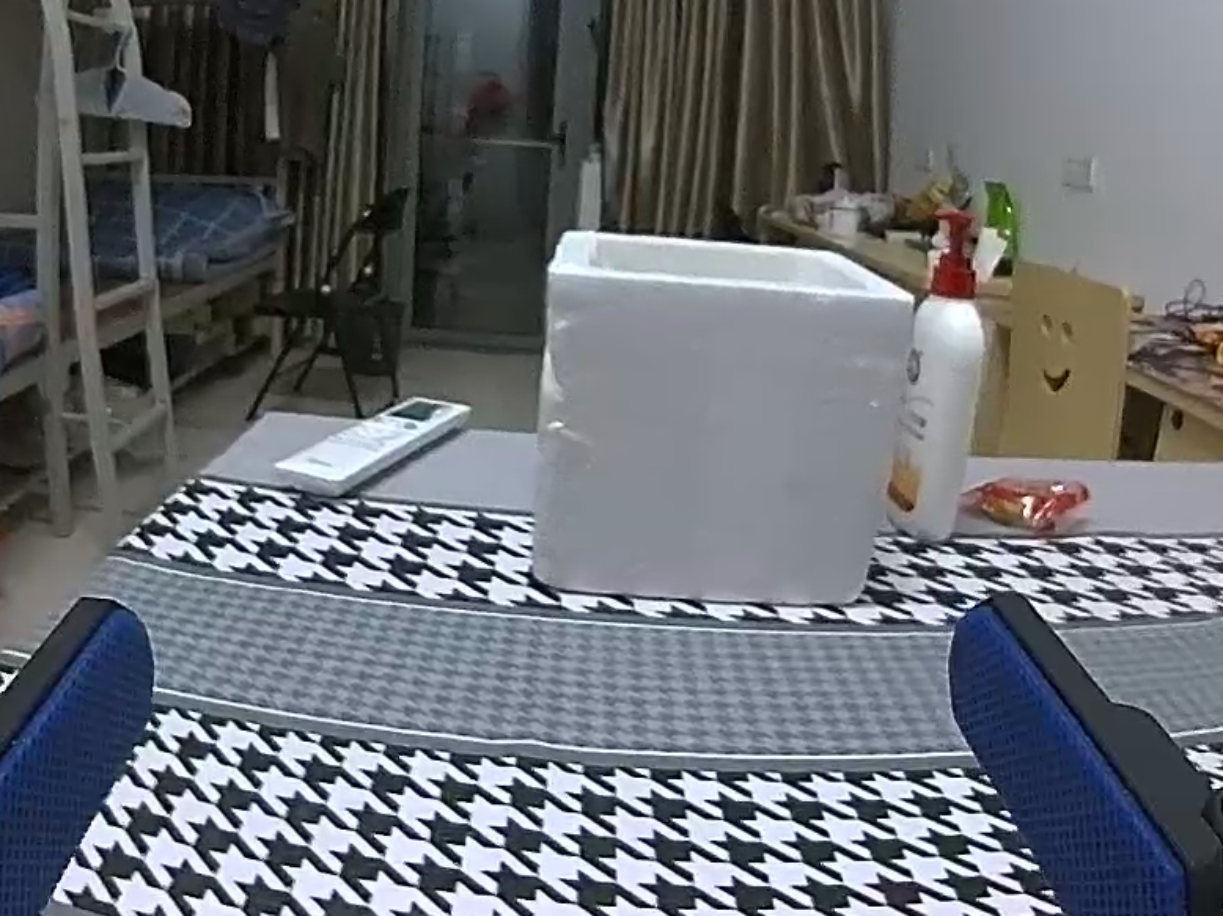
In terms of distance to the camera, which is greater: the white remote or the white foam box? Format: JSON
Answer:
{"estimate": "white remote"}
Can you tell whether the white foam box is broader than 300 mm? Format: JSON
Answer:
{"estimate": false}
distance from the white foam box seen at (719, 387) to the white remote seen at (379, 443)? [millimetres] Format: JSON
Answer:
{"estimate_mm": 265}
